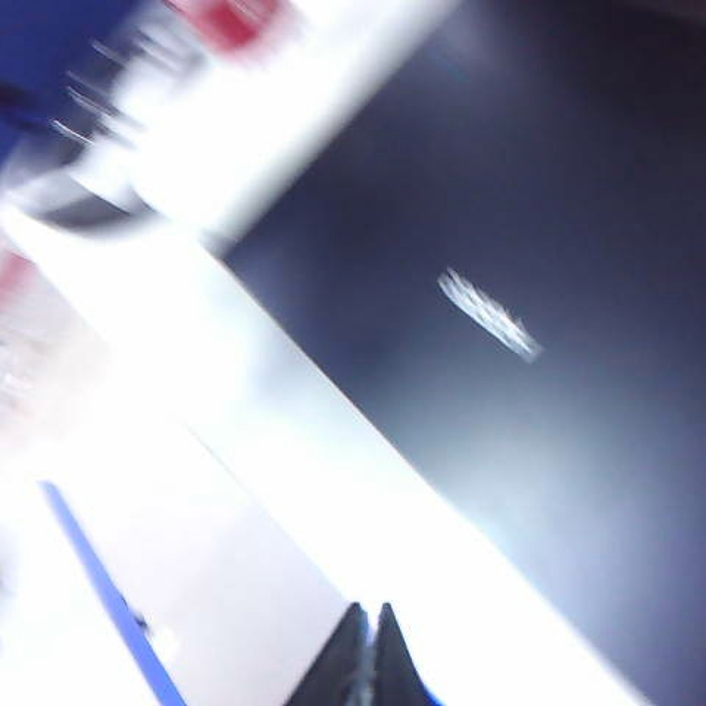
What about the lid at pixel (644, 339), within 12 cm of the jaw tips? No
